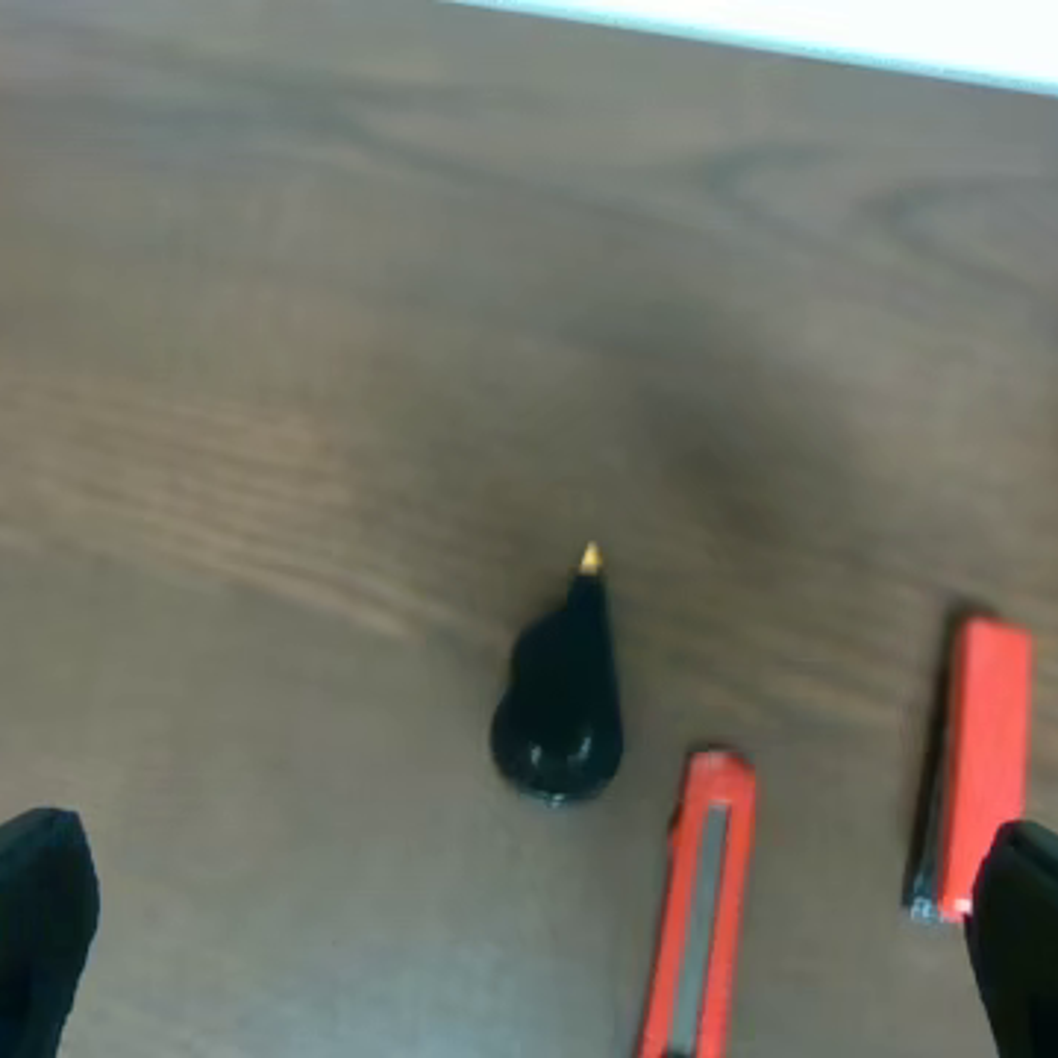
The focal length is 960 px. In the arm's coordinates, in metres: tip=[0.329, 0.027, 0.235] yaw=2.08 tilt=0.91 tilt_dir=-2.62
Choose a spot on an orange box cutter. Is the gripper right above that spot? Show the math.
Orange box cutter: pixel (692, 974)
Spot straight below the gripper: (524, 956)
Error right in the image ≈ 0.054 m
Error up in the image ≈ -0.005 m
Image right, in the arm's axes = (cos(yaw), sin(yaw)) = (cos(2.08), sin(2.08)) = (-0.487, 0.873)
Image up, in the arm's axes = (-sin(yaw), cos(yaw)) = (-0.873, -0.487)
Move = error right × image right + error up × image up = 0.054 × (-0.487, 0.873) + (-0.005) × (-0.873, -0.487) = (-0.022, 0.050) m
New position = tip + move = (0.329, 0.027) + (-0.022, 0.050) = (0.307, 0.077) m
Distance to move = √((-0.022)² + 0.050²) = 0.055 m
Lined up (within 0.02 m)? 0.055 ≥ 0.02, so no
